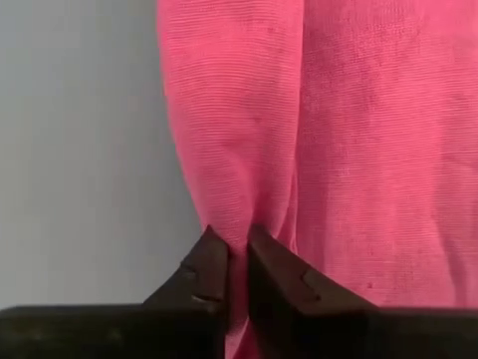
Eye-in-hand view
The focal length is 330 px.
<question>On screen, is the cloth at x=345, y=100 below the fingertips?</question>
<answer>No</answer>
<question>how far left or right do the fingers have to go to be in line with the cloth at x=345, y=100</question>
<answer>Right by 1.4 inches</answer>
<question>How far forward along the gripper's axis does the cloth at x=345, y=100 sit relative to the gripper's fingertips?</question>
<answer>0.7 inches</answer>
